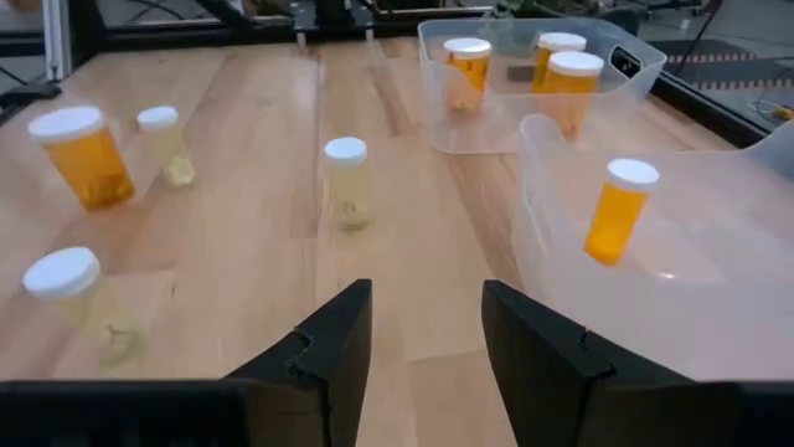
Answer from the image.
Operator: what length is the small pale bottle at 158,118
Use metres. Return JSON.
Robot: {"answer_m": 0.064}
Operator: closer to camera: the small pale bottle at 158,118 or the white cap at 65,272? Return JSON.
Robot: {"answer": "white cap"}
Operator: How wide is the small pale bottle at 158,118, for grasping purposes? Use metres. Return JSON.
Robot: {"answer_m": 0.024}
